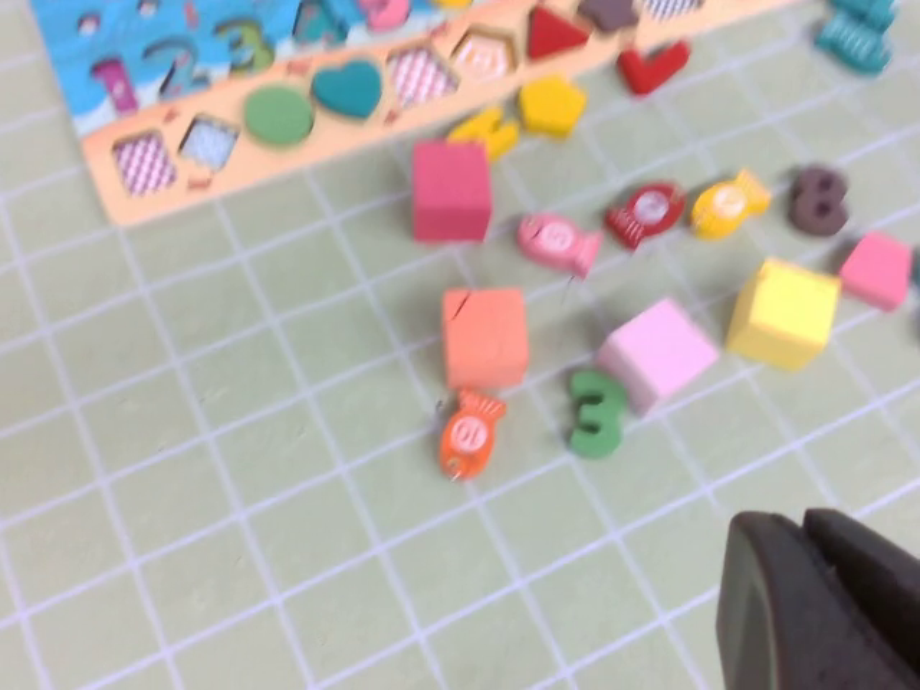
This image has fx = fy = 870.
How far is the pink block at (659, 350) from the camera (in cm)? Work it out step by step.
True span: about 4.0 cm
Edges: (621, 381), (693, 324)
Apparent span = sqrt((693 - 621)^2 + (381 - 324)^2) = 92 px
Depth = focal length * true span / apparent span = 870 * 4.0 / 92 = 37.8 cm
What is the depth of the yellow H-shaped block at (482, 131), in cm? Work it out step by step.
True span: about 2.4 cm
Edges: (473, 117), (498, 155)
Apparent span = sqrt((498 - 473)^2 + (155 - 117)^2) = 45 px
Depth = focal length * true span / apparent span = 870 * 2.4 / 45 = 46.4 cm
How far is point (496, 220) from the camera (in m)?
0.446
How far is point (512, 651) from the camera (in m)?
0.364
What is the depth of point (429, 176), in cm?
41.5
